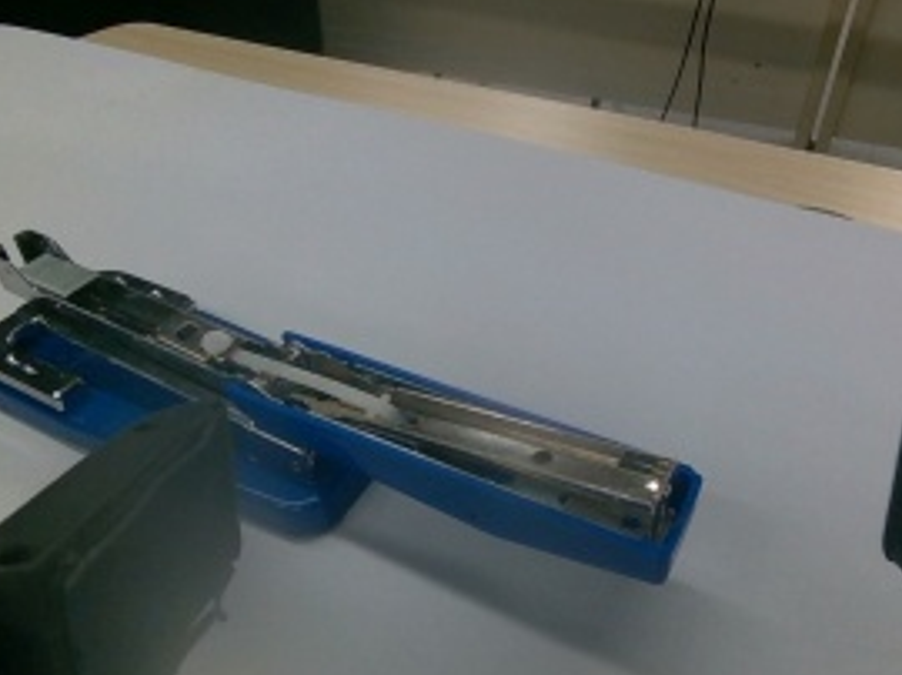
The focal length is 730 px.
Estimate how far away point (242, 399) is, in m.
0.180
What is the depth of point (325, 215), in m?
0.302
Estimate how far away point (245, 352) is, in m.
0.190
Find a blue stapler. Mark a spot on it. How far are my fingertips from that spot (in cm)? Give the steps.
Where the fingertips would meet: at (550, 422), depth: about 11.2 cm
Blue stapler: at (108, 352), depth: about 20.3 cm
Forward = object depth - fingertip depth = 20.3 - 11.2 = 9.1 cm
Right of the fingertips: about -11.7 cm
Down from the fingertips: about -1.4 cm
Total distance = sqrt(forward^2 + right^2 + down^2) = sqrt(9.1^2 + (-11.7)^2 + (-1.4)^2) = 14.9 cm
